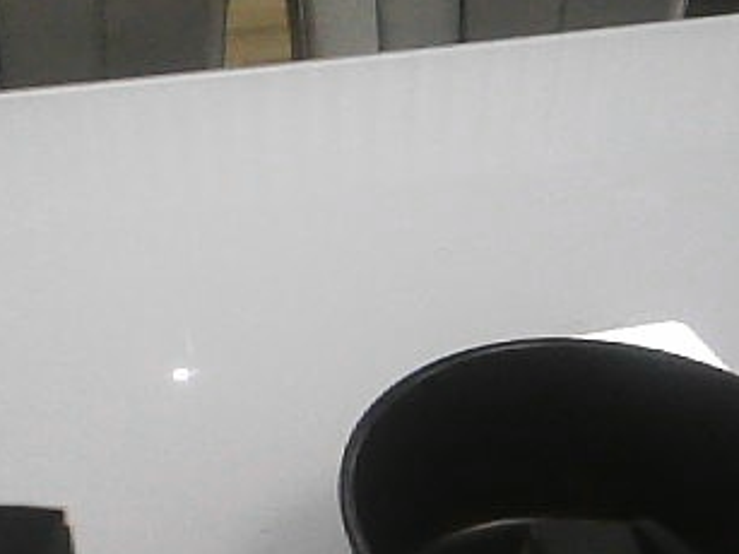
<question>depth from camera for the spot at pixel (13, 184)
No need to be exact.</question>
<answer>Roughly 29 in.</answer>
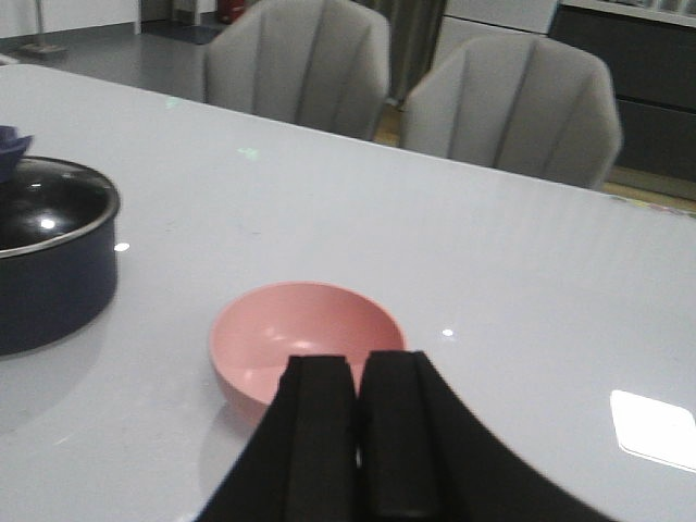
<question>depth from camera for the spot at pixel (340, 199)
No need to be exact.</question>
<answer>Roughly 28 in.</answer>
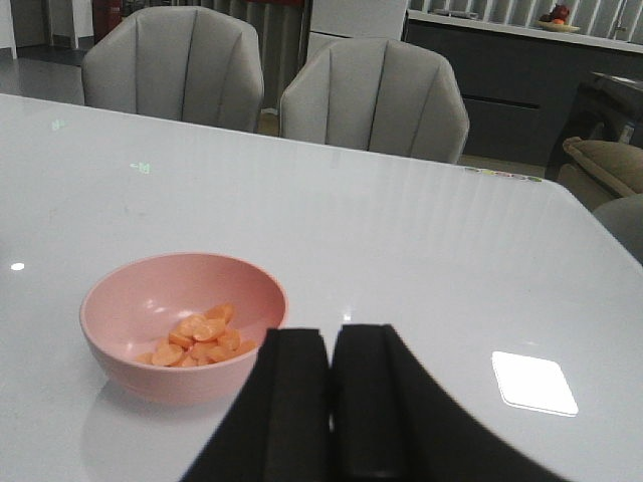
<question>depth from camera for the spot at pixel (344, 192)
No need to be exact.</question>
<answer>Roughly 28 in.</answer>
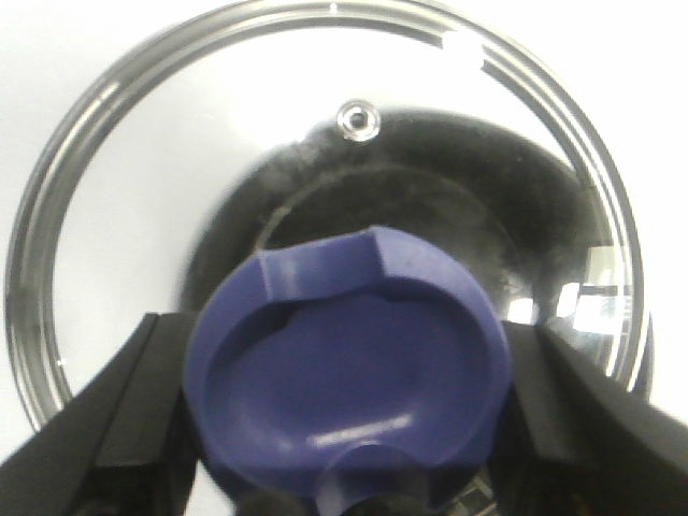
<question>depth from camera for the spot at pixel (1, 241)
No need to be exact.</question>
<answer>Roughly 10 in.</answer>
